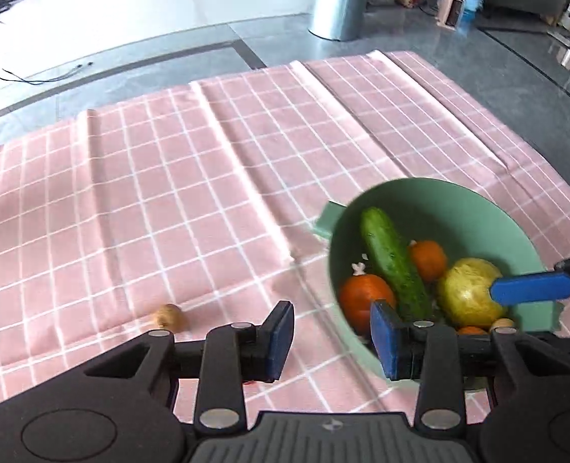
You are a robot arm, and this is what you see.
camera range to pixel x=376, y=279 = 27.3 centimetres.
camera range to pixel x=520, y=164 = 48.1 centimetres.
camera range to pixel x=427, y=232 = 35.7 centimetres.
